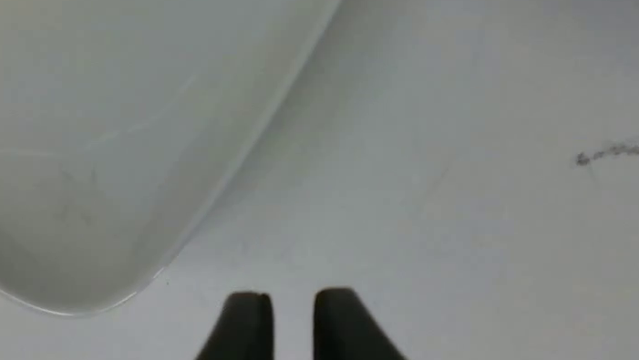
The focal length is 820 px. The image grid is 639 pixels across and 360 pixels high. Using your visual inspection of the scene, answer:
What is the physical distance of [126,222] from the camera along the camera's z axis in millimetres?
228

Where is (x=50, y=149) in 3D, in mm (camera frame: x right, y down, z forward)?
(-77, -9, 230)

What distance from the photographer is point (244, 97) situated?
21.5 cm

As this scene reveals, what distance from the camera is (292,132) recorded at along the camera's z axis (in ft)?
0.716

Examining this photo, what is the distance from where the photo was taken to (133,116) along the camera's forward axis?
22.3 centimetres

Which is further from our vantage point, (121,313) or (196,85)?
(121,313)

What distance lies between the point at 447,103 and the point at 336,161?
3.2 centimetres

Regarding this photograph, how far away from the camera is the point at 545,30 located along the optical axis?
0.201 m

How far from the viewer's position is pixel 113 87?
22.3 cm

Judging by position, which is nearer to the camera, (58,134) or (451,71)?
(451,71)

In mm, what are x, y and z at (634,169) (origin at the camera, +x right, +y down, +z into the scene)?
(74, -3, 203)

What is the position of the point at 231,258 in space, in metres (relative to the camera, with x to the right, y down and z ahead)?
(-0.024, 0.022, 0.229)

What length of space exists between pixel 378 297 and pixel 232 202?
0.046 metres

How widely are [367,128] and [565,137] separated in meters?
0.048

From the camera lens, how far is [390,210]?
0.713ft

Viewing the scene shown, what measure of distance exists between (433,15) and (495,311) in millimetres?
77

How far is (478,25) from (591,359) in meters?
0.087

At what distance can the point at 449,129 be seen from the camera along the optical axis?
0.689ft

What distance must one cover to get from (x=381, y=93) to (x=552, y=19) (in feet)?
0.145

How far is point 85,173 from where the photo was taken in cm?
22.9
